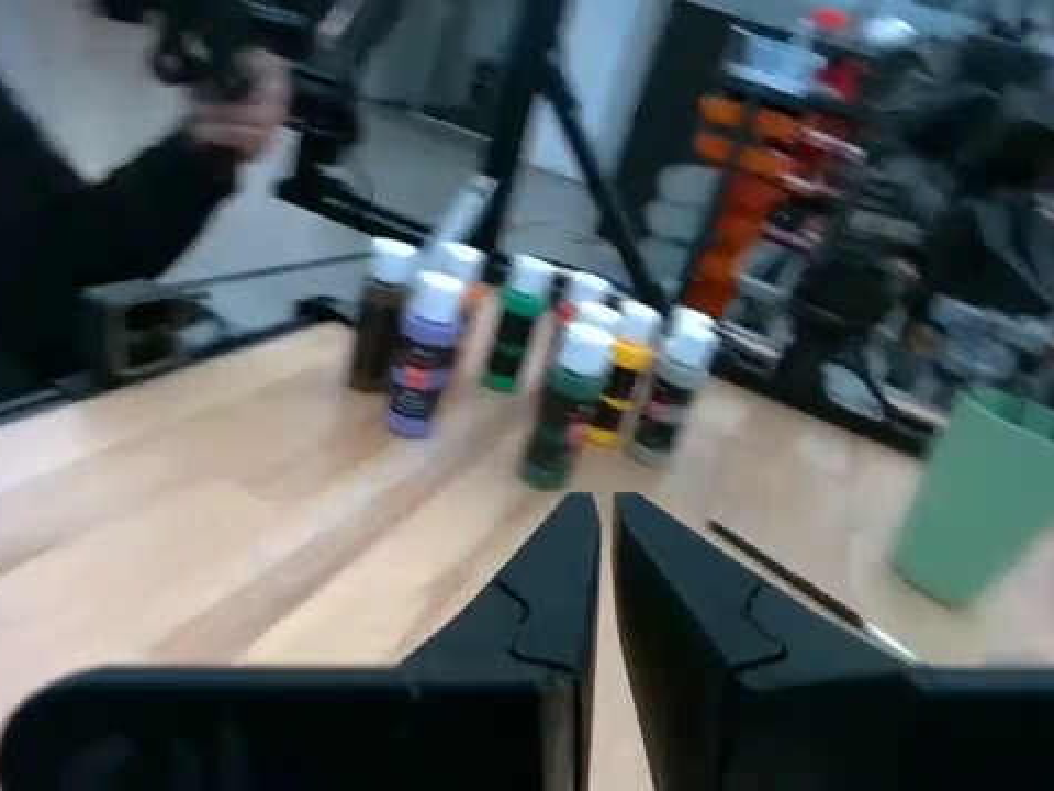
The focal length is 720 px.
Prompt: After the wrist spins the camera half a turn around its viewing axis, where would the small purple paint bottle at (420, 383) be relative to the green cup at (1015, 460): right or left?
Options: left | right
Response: right

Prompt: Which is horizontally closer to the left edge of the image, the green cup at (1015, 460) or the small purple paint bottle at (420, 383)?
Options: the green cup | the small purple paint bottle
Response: the small purple paint bottle

